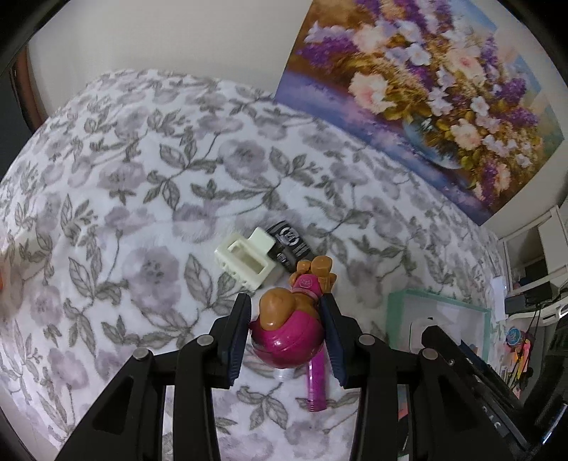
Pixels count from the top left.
Input: Could you estimate how far point (298,304) is from the camera?
[a] 10 cm
[b] 5 cm
Output: a
Input: Would you say point (201,276) lies more than 9 cm from where the camera is?
[a] Yes
[b] No
Output: a
Input: Under 40 cm from the camera, the bed at (142,199)?
[a] No
[b] Yes
Output: b
Input: how far is the bed at (142,199) from point (298,304) in real life
[a] 22 cm
[b] 12 cm
Output: a
Input: Checking: how far is the black toy car at (291,244) from my camera right now?
[a] 14 cm
[b] 21 cm
Output: b
Input: I want to know how far the pink lighter at (315,384) is from the camera.
[a] 9 cm
[b] 18 cm
Output: b
Input: Distance from the black toy car at (291,244) to the pink lighter at (315,384)?
[a] 15 cm
[b] 8 cm
Output: a
Input: How far back from the lens is point (412,169)?
[a] 37 cm
[b] 64 cm
Output: a
